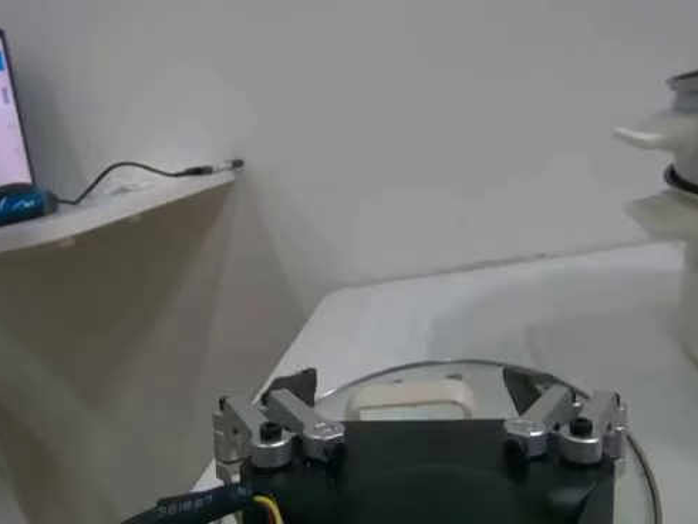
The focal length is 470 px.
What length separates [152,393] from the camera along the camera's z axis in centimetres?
97.6

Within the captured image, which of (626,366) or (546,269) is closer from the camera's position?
(626,366)

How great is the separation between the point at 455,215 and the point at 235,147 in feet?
1.171

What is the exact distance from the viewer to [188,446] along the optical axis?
3.309 feet

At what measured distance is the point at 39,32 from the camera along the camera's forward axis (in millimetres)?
760

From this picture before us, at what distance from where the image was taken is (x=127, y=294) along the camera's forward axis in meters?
0.899

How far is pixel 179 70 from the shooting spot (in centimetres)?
72.2

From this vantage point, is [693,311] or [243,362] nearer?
[693,311]

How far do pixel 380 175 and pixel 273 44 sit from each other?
237mm

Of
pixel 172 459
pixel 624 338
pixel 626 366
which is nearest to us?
pixel 626 366

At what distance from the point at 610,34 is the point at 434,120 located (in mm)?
240

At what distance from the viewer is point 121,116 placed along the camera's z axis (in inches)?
30.52

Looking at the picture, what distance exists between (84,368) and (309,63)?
76.9 cm

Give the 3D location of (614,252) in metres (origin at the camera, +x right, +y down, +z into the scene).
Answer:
(0.376, -0.013, 0.631)

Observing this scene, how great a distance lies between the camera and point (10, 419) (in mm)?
1119

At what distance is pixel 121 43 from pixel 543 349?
735 millimetres

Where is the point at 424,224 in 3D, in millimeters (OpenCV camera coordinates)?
(116, -57, 709)

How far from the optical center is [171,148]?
0.773m

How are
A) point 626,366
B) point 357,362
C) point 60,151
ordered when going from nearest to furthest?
point 626,366
point 357,362
point 60,151

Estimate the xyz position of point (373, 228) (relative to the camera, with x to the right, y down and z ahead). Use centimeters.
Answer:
(3.9, -5.2, 73.3)

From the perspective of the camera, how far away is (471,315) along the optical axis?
0.555 metres

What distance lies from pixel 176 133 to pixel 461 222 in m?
0.468

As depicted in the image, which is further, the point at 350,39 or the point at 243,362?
the point at 243,362
